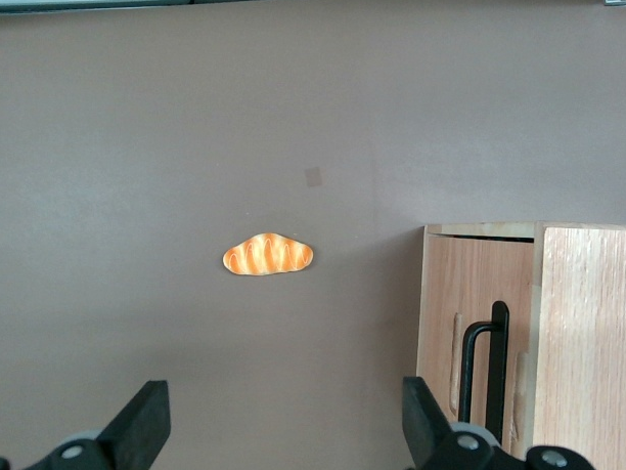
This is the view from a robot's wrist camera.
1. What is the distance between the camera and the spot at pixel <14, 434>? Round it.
63 cm
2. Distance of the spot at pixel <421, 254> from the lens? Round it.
64 cm
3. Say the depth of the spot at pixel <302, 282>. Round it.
63 cm
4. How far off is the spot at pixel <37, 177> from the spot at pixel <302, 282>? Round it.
45 cm
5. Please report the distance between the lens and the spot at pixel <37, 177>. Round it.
62 cm
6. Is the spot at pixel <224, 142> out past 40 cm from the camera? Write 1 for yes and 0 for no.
1
